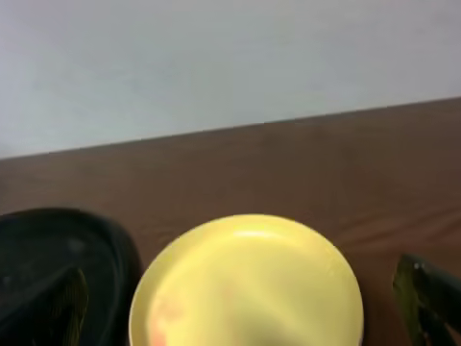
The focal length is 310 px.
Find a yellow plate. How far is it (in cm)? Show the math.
Position in the image: (249, 284)
Opposite edges: (140, 280), (355, 280)
Apparent size = 355 − 140 = 215 px
Actual size ≈ 18.5 cm
Depth = focal length × actual size ÷ apparent size = 310 × 18.5 ÷ 215 = 26.7 cm
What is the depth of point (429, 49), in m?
0.54
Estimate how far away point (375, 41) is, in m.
0.53
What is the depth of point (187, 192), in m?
0.45
